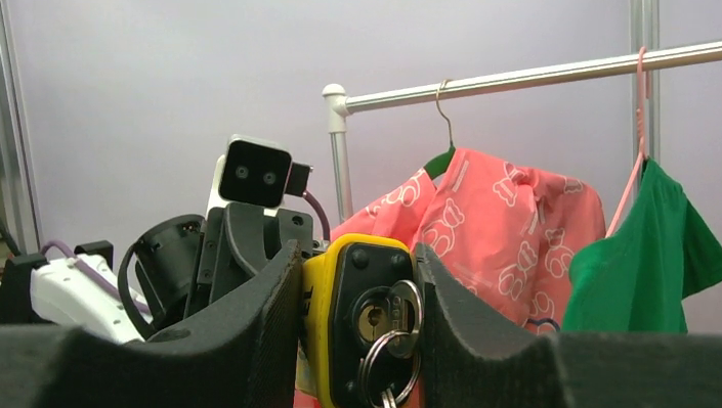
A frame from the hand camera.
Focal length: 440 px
Distance from camera to the spot at <98, 29> minus distance to the spot at <631, 353>: what is it?
[1] 1.37 m [2] 0.65 m [3] 0.31 m [4] 2.91 m
[2] 0.65 m
Give the depth of the spot at <674, 214> relative to the camera.
[1] 0.22 m [2] 0.05 m [3] 0.10 m [4] 0.48 m
[4] 0.48 m
What's the z-distance of the spot at <109, 21> from the camera?
[1] 0.68 m [2] 1.42 m
[1] 0.68 m
Along the optical axis, what's the offset from the spot at <526, 212> to the spot at <198, 190>?
[1] 0.10 m [2] 0.21 m
[2] 0.21 m
What distance separates the spot at <581, 19> from the camera?
[1] 0.70 m [2] 0.07 m [3] 0.15 m [4] 0.32 m
[1] 0.70 m
